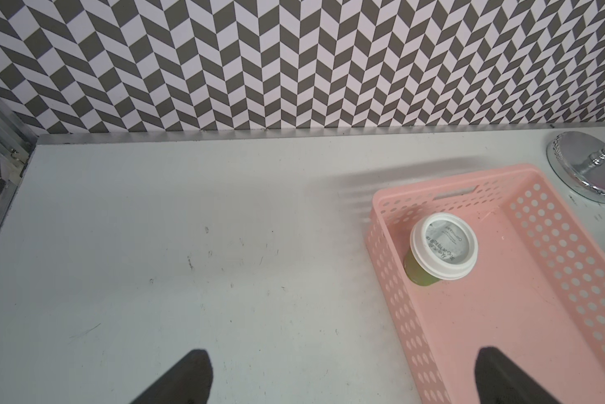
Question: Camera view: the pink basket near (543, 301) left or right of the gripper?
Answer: right

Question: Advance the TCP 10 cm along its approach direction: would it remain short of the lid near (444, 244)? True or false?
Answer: true

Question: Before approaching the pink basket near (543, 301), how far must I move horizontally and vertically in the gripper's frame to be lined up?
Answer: right 28.7 cm; down 19.5 cm

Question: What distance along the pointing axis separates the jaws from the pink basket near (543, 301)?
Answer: approx. 20.8 cm

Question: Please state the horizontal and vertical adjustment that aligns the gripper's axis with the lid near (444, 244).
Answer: right 13.1 cm; down 9.7 cm

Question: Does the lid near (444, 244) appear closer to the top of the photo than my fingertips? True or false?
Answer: true

